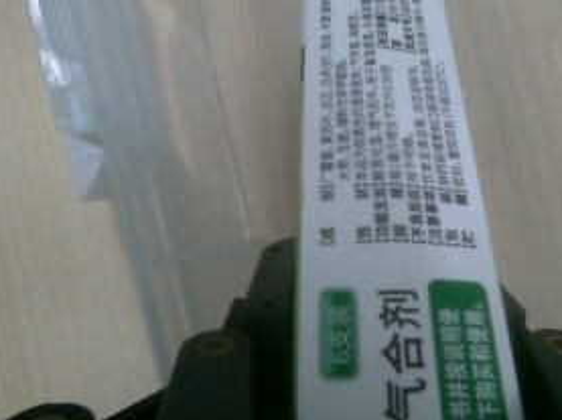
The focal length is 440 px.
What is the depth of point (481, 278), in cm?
7.1
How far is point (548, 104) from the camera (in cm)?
19.0
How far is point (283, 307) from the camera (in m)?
0.082
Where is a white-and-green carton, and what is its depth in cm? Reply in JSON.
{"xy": [410, 410], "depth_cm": 6.3}
